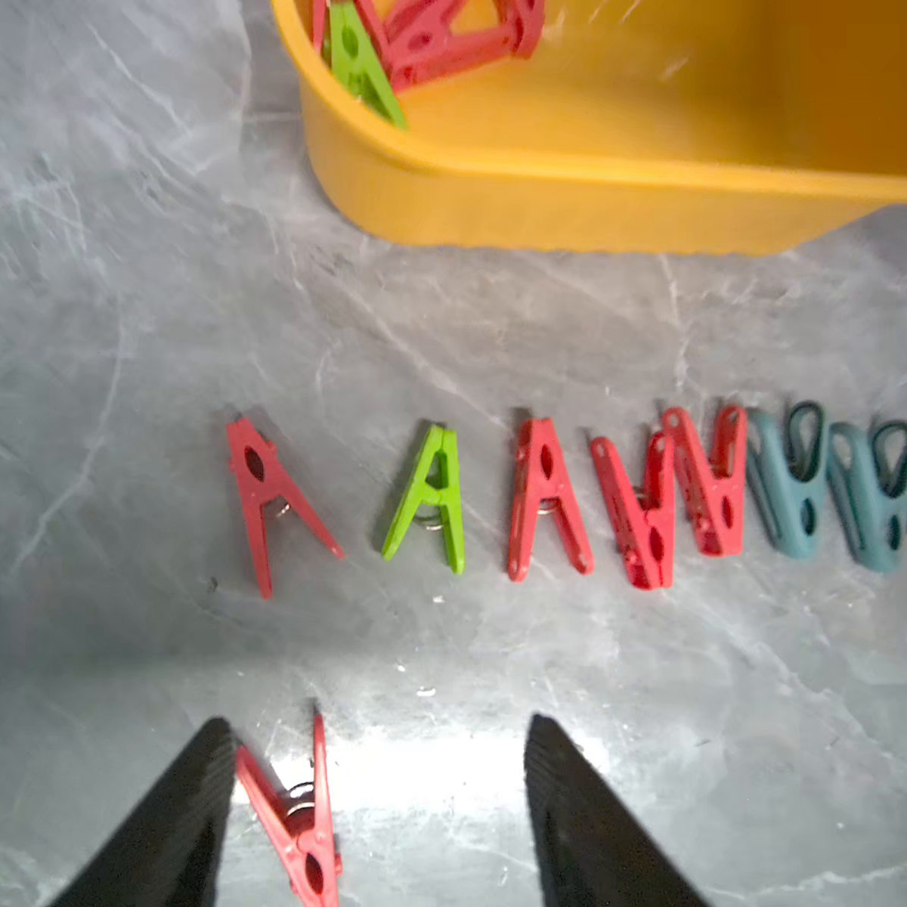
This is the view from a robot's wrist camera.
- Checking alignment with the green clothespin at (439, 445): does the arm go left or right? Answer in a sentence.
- The side of the gripper that the green clothespin at (439, 445) is on is the right.
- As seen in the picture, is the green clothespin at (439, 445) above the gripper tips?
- Yes.
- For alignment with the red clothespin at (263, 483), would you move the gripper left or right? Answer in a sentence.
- Relative to my fingers, the red clothespin at (263, 483) is on my left.
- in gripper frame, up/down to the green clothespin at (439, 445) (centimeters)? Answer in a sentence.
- Looking through the wrist camera, the vertical separation between the gripper's forward line and the green clothespin at (439, 445) is 0.8 centimetres up.
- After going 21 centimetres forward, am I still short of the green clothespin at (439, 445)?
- No.
